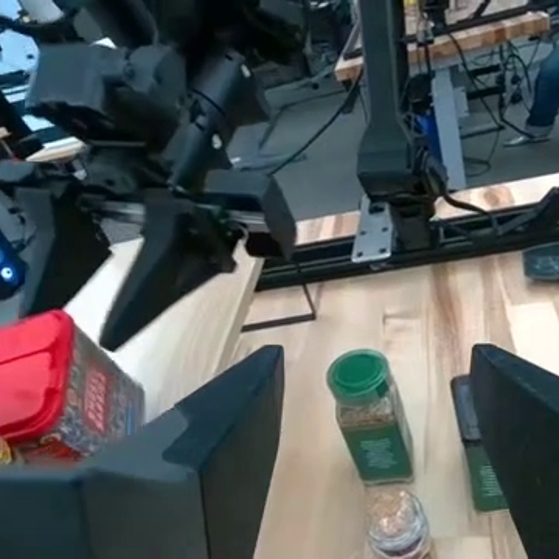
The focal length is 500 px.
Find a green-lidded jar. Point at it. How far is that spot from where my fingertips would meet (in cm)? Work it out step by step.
Where the fingertips would meet: at (385, 372), depth: about 11.0 cm
Green-lidded jar: at (371, 420), depth: about 35.0 cm
Ahead = object depth - fingertip depth = 35.0 - 11.0 = 24.0 cm
Right of the fingertips: about 1.3 cm
Down from the fingertips: about 7.5 cm
Straight-line distance = sqrt(ahead^2 + right^2 + down^2) = sqrt(24.0^2 + 1.3^2 + 7.5^2) = 25.2 cm
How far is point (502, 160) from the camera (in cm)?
266.1
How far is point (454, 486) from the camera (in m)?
0.380
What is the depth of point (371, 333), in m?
0.555
